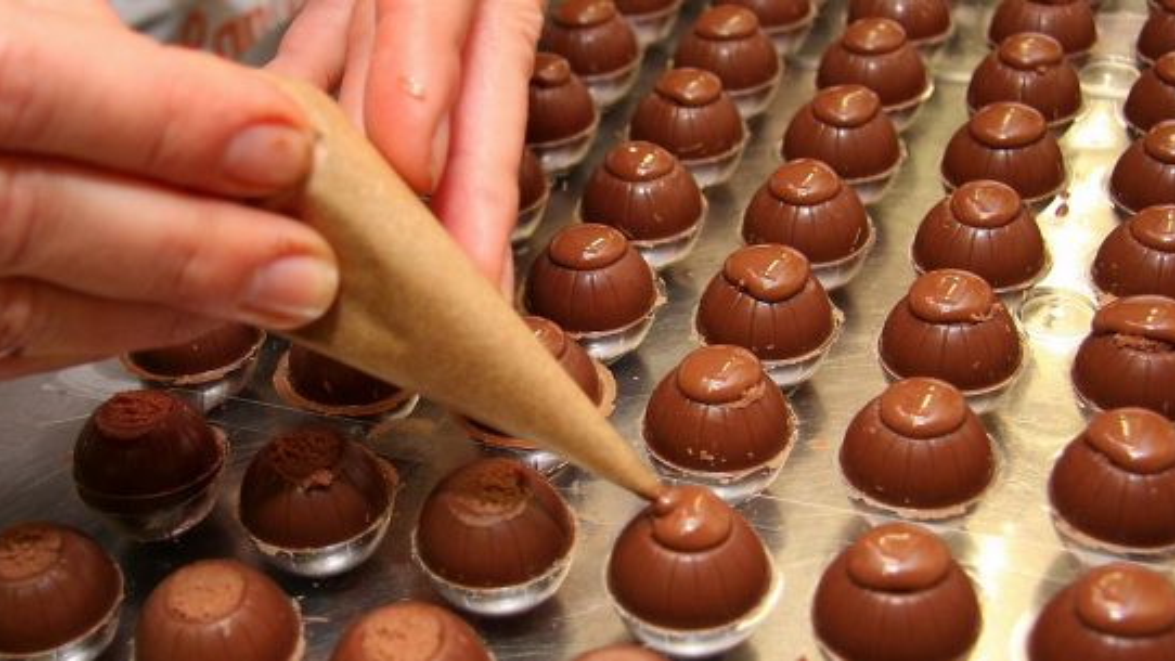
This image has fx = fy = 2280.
Operator: Could you estimate how far the piping bag seen at [434, 306] is from the camera?
[a] 179 mm
[b] 352 mm
Robot: [b] 352 mm
